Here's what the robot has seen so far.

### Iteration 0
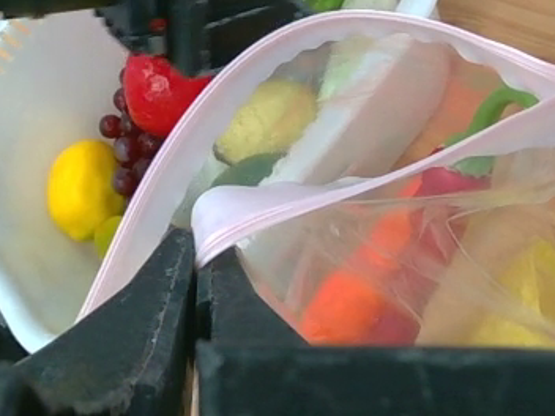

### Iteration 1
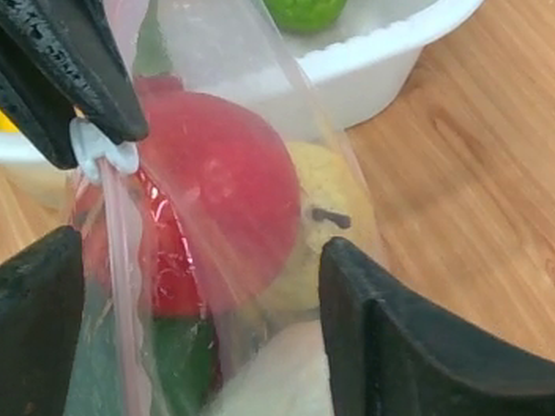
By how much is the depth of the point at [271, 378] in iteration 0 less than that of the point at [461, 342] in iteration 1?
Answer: 5.5 cm.
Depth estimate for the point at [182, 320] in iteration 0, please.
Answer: 10.1 cm.
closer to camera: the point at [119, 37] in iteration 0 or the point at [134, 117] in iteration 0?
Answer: The point at [119, 37] in iteration 0.
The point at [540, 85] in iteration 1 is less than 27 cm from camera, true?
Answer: No.
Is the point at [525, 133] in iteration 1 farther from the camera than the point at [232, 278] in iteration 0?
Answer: Yes.
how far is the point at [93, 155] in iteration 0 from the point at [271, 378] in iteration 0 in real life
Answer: 51.9 cm.
